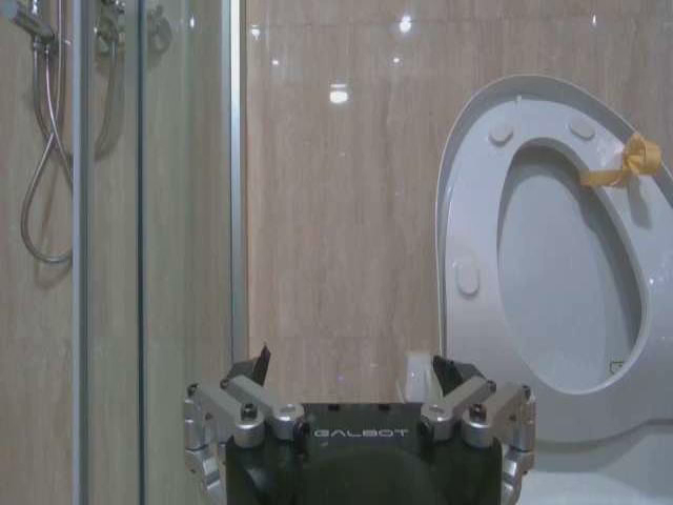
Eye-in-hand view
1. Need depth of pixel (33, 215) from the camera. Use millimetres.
Approximately 896 millimeters.
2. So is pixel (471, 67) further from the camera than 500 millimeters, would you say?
Yes.
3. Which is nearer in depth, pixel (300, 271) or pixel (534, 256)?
Pixel (534, 256).
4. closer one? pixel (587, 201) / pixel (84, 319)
Pixel (84, 319).
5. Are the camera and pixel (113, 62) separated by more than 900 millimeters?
No.
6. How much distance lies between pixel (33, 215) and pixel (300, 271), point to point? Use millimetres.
Approximately 719 millimeters.
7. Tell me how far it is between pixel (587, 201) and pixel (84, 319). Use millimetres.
Approximately 745 millimeters.
